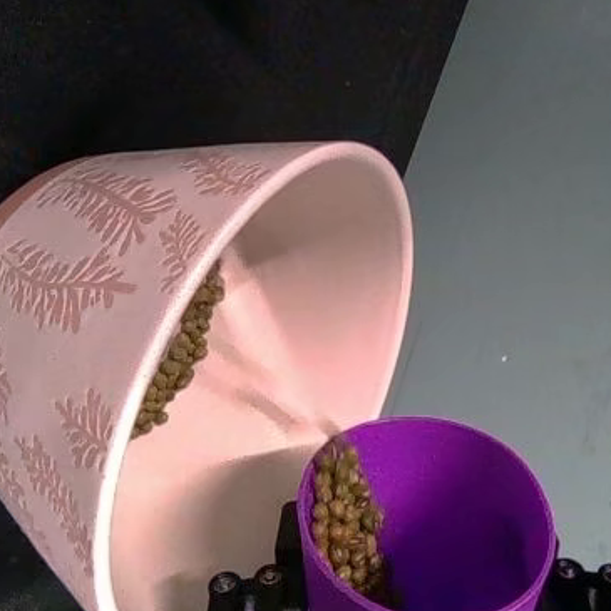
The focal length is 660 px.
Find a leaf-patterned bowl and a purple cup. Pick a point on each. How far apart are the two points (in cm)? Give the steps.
Leaf-patterned bowl: pixel (69, 293), depth ≈ 12.5 cm
Purple cup: pixel (471, 541), depth ≈ 15.8 cm
Gap across the image ≈ 10.1 cm
Depth gap = 15.8 - 12.5 = 3.3 cm
Distance = √(gap across the image² + depth gap²) = √(10.1² + 3.3²) = 10.6 cm
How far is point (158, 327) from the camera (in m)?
0.109
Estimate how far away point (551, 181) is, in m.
0.658
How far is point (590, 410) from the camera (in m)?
0.608
